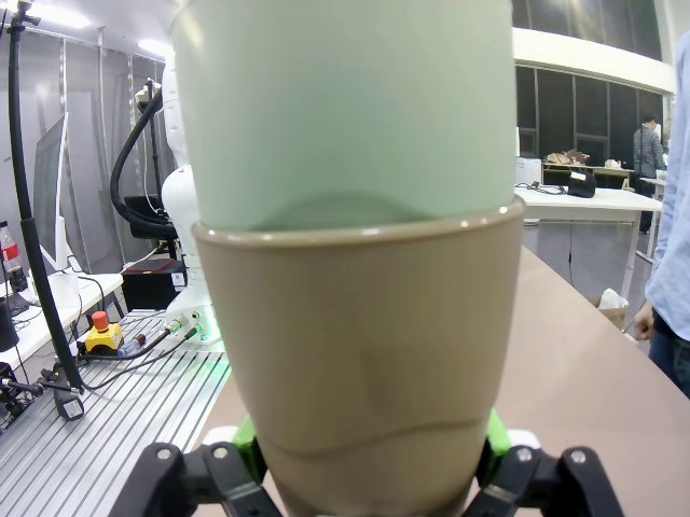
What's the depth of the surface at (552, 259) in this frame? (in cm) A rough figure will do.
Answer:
About 351 centimeters from the camera.
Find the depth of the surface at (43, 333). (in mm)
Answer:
The camera is 670 millimeters from the surface at (43, 333).
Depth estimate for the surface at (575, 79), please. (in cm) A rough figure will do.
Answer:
About 508 centimeters.
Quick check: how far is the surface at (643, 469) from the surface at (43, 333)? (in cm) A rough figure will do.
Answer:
About 106 centimeters apart.
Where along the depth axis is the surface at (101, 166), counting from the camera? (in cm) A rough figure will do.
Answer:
Maybe 344 centimeters.
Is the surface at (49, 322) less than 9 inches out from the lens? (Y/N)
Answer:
N
